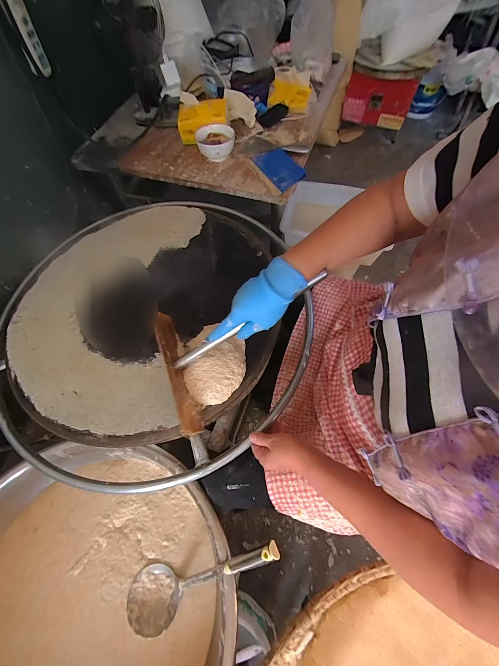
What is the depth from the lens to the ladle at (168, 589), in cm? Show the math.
Opposite edges: (131, 629), (274, 539)
True size across the view ≈ 31.4 cm
Size in the image = √((274 - 131)² + (629 - 539)²) = 169 px
Focal length ≈ 260 px
Depth = focal length · true size / size in the image = 260 · 31.4 / 169 = 48.3 cm
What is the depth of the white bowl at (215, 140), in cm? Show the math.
Opposite edges: (195, 140), (234, 140)
True size across the view ≈ 12.4 cm
Size in the image = 234 - 195 = 39 px
Depth = focal length · true size / size in the image = 260 · 12.4 / 39 = 82.7 cm
